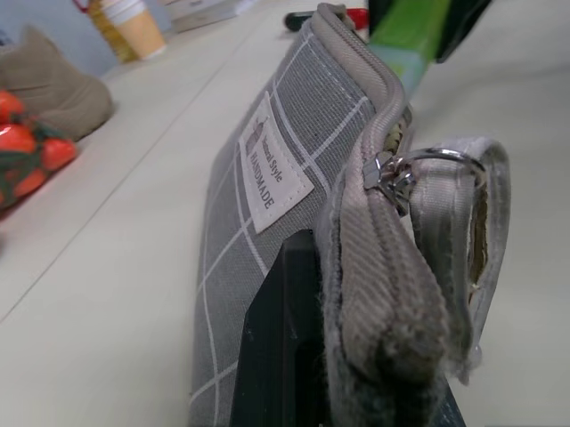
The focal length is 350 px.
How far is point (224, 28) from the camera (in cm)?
56.5
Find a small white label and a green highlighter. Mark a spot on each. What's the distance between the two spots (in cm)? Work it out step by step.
Small white label: pixel (276, 182), depth ≈ 12.3 cm
Green highlighter: pixel (406, 37), depth ≈ 12.9 cm
Difference across the image ≈ 7.3 cm
Depth difference = 12.9 - 12.3 = 0.6 cm
Straight-line distance = √(difference across the image² + depth difference²) = √(7.3² + 0.6²) = 7.3 cm
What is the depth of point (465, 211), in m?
0.062
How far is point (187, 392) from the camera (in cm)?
13.3
